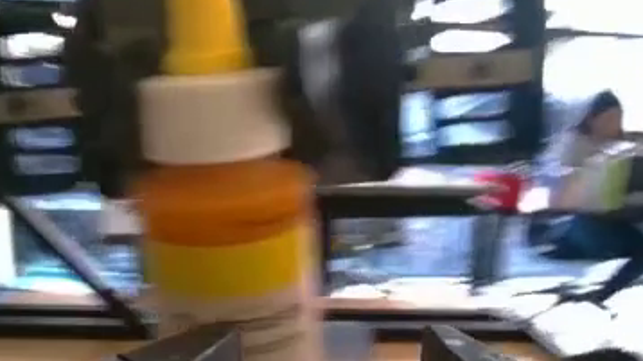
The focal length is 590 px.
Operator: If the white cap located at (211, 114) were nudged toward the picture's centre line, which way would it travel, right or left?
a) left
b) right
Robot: b) right
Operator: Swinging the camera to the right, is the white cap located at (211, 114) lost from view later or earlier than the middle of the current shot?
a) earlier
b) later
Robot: a) earlier
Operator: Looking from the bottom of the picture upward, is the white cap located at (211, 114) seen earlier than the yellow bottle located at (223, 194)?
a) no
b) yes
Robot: a) no
